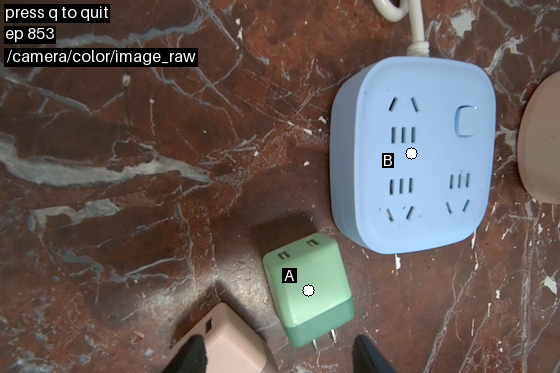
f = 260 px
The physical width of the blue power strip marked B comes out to 4.0 inches.
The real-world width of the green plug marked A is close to 1.7 inches.
